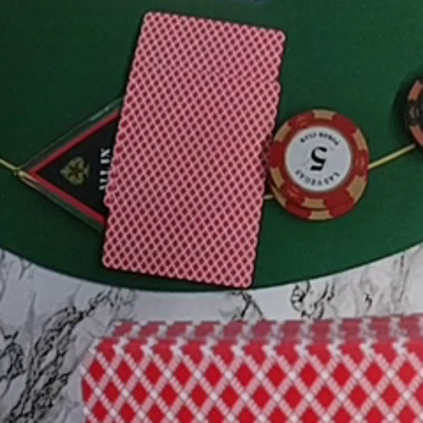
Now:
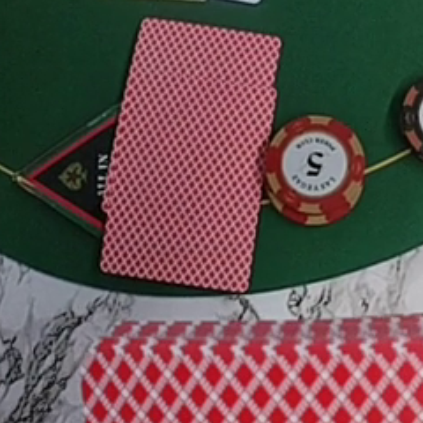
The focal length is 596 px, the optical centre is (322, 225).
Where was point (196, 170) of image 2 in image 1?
[199, 164]
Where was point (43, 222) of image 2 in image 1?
[45, 217]
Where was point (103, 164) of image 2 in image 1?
[105, 159]
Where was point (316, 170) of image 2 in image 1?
[319, 164]
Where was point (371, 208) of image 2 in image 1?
[374, 203]
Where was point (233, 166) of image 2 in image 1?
[236, 161]
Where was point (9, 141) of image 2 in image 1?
[11, 136]
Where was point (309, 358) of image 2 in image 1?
moved
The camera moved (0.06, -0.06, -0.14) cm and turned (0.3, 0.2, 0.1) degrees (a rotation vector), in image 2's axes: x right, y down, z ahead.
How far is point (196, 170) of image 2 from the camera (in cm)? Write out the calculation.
In image 1: (199, 164)
Lens distortion: small
Corrected for the turn = (199, 164) rotated by (-0.3, -0.2, -0.1) degrees = (197, 167)
Parallax in y = 167 − 170 = -3 px, too small to triangulate
Depth ≈ 24.4 cm
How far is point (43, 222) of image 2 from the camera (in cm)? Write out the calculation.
In image 1: (45, 217)
Lens distortion: too large to triangulate
Depth ≈ 25.2 cm
